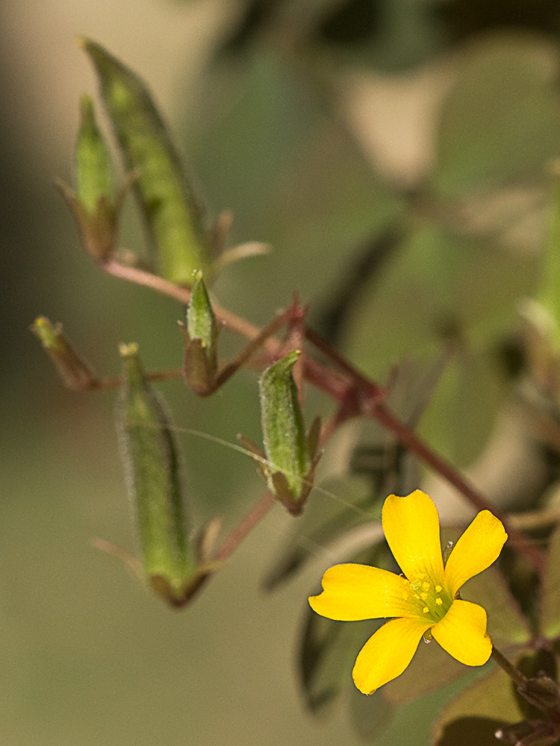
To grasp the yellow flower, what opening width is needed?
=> 11 millimetres
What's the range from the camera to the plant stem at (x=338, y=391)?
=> 80 millimetres
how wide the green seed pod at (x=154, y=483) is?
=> 3 millimetres
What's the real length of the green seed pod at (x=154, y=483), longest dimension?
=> 16 millimetres
